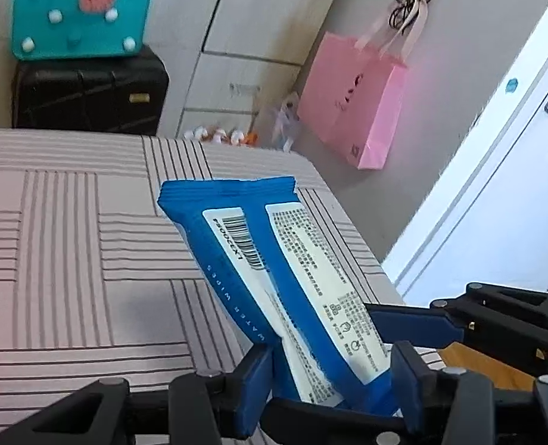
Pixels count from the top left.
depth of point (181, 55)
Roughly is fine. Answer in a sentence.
From the lens, point (181, 55) is about 114 centimeters away.
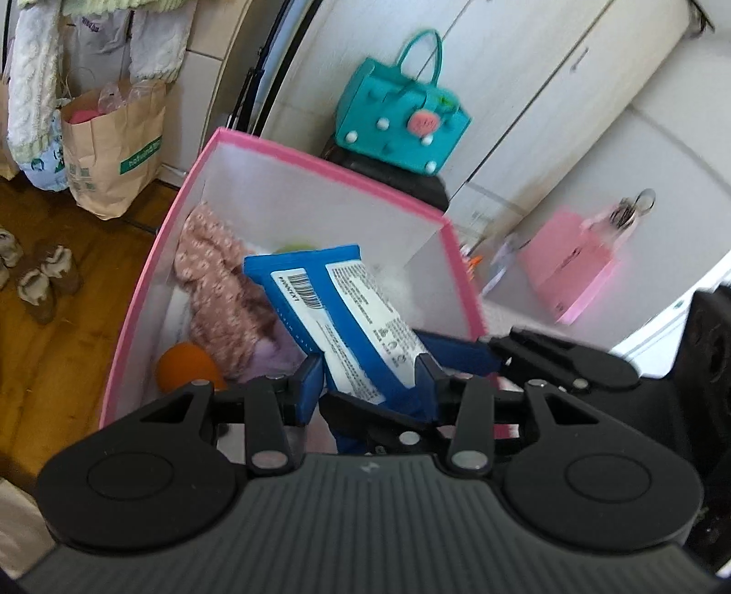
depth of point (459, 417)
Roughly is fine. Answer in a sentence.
From the lens, point (459, 417) is about 8 centimeters away.
